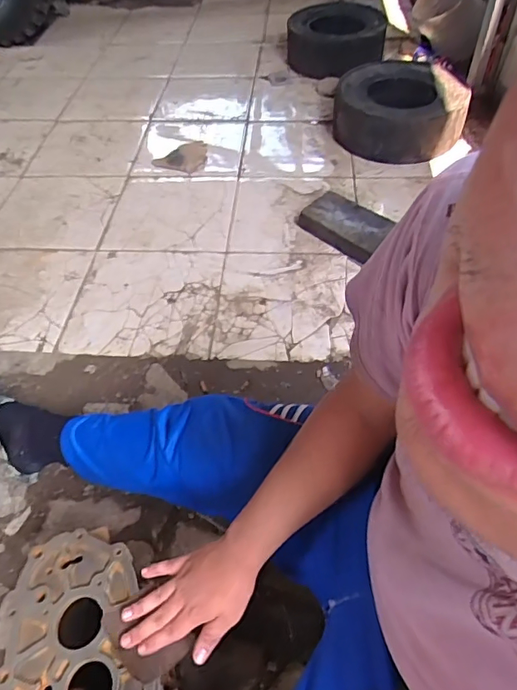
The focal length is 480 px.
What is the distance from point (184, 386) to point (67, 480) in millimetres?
326

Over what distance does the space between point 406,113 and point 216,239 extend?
80.0 centimetres

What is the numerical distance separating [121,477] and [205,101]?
1740 mm

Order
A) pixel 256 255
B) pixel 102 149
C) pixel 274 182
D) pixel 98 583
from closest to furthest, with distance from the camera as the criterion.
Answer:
pixel 98 583, pixel 256 255, pixel 274 182, pixel 102 149

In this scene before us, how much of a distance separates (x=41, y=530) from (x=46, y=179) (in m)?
1.32

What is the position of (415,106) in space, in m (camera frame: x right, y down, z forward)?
(0.535, -0.813, 1.651)

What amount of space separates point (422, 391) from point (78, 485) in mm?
1072

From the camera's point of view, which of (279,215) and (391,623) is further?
(279,215)

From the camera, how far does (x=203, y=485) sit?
75.0cm

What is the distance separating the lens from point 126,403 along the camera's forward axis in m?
1.12

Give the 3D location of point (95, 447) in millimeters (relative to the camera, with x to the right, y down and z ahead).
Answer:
(-312, 196, 922)

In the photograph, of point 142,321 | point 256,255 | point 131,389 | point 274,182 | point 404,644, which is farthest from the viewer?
point 274,182

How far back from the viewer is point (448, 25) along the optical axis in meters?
1.82

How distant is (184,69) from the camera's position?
223.7cm

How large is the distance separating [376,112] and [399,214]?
0.44 meters

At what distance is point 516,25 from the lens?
1614 mm

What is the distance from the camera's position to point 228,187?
1708 millimetres

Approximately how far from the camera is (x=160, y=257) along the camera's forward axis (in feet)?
4.84

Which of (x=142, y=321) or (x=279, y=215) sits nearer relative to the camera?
(x=142, y=321)

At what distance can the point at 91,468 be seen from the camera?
93.1cm

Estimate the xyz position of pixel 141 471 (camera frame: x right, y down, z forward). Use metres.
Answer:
(-0.209, 0.227, 0.867)

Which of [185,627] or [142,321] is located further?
[142,321]

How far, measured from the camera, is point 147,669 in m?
0.59
